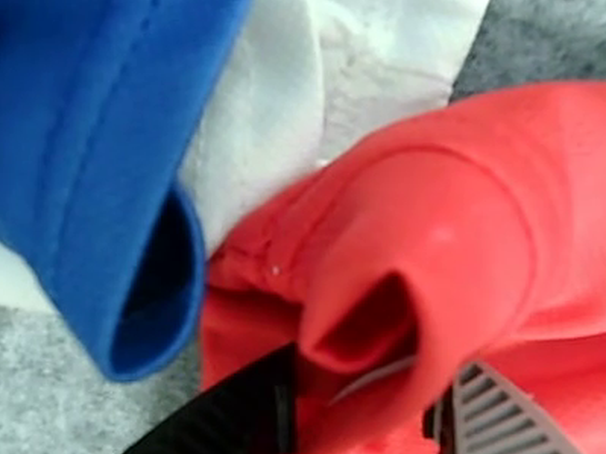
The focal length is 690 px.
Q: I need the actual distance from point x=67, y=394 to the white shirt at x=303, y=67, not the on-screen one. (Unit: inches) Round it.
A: 3 in.
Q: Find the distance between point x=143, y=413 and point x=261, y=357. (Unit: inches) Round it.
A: 1 in.
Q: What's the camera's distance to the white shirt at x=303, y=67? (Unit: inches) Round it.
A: 4 in.
